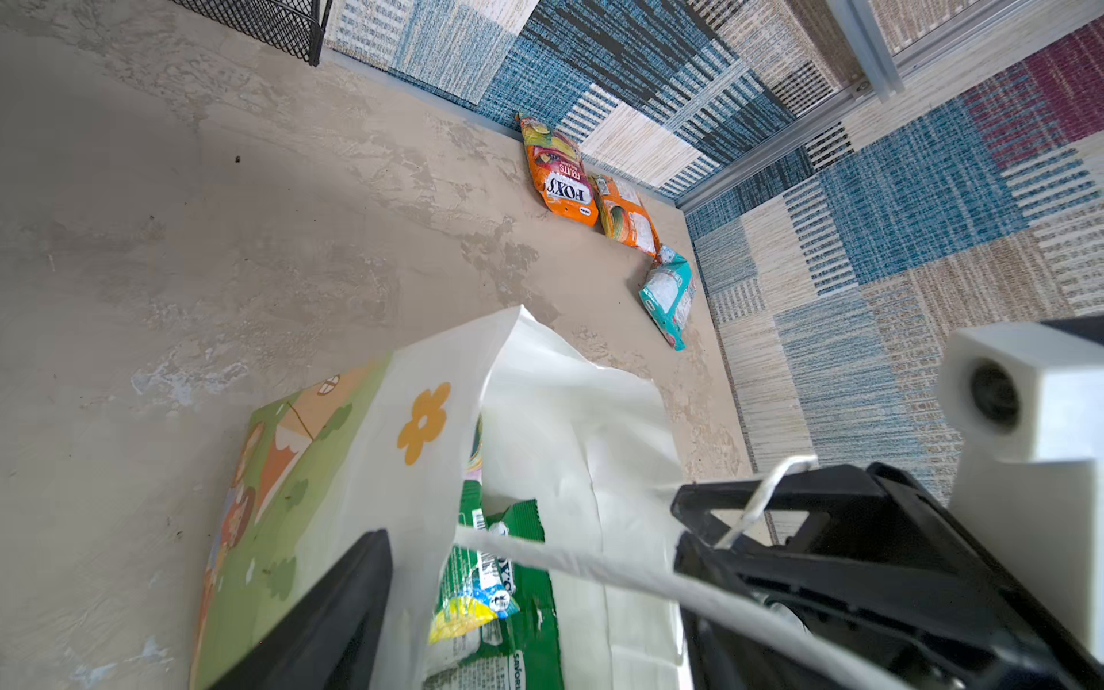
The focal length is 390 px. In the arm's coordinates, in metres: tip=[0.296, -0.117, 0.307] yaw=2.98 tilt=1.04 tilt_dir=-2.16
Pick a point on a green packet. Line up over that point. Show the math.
Green packet: at (508, 655)
Spot straight below the gripper: (514, 555)
Offset right in the picture ≈ 0.088 m
Offset up in the picture ≈ -0.057 m
Picture right, in the arm's axes = (cos(yaw), sin(yaw)) = (cos(2.98), sin(2.98)) = (-0.987, 0.161)
Picture up, in the arm's axes = (-sin(yaw), cos(yaw)) = (-0.161, -0.987)
Move = offset right × picture right + offset up × picture up = 0.088 × (-0.987, 0.161) + (-0.057) × (-0.161, -0.987) = (-0.078, 0.070) m
Target = tip + move = (0.296, -0.117) + (-0.078, 0.070) = (0.218, -0.047) m
Length of the move = √((-0.078)² + 0.070²) = 0.105 m
Already lined up (within 0.02 m)? 0.105 ≥ 0.02, so no
